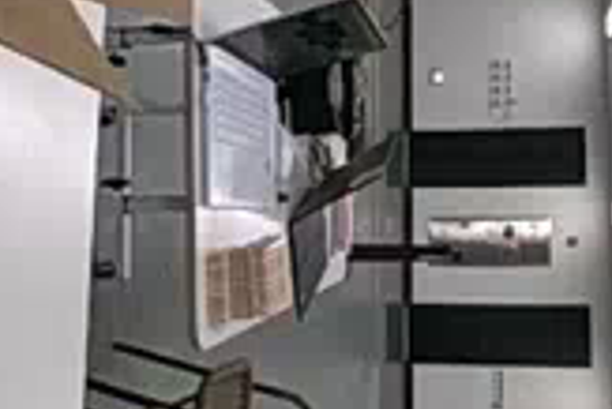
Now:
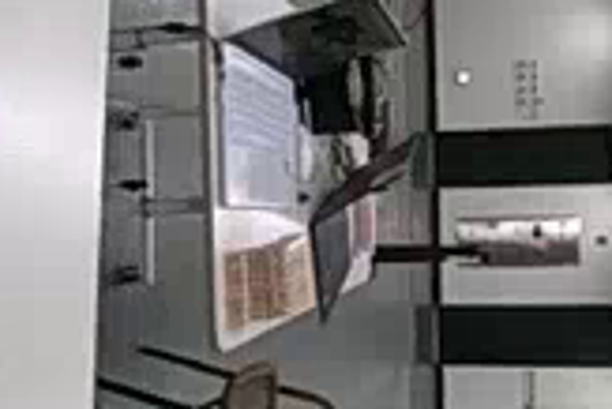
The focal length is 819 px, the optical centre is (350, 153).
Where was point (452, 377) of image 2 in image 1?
[422, 375]
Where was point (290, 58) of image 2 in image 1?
[273, 60]
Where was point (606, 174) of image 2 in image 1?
[578, 176]
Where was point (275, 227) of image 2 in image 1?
[257, 226]
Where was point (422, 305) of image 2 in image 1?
[393, 303]
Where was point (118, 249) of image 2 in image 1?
[94, 245]
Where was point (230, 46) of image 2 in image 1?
[215, 49]
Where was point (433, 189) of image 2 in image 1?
[407, 188]
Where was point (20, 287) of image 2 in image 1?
[19, 290]
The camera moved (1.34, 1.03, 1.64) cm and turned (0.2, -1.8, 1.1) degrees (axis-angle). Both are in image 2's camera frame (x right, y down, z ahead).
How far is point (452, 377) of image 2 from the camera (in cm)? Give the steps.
Same point in image 1: (422, 375)
Lens distortion: small
Corrected for the turn = (422, 375) rotated by (-0.2, 1.8, -1.1) degrees = (452, 377)
Disparity in x = 452 - 452 = 0 px, too small to triangulate
Depth ≈ 984.5 cm
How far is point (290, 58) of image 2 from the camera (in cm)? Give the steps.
Same point in image 1: (273, 60)
Lens distortion: small
Corrected for the turn = (273, 60) rotated by (-0.2, 1.8, -1.1) degrees = (297, 64)
Disparity in x = 297 - 290 = 7 px, too small to triangulate
Depth ≈ 136.6 cm
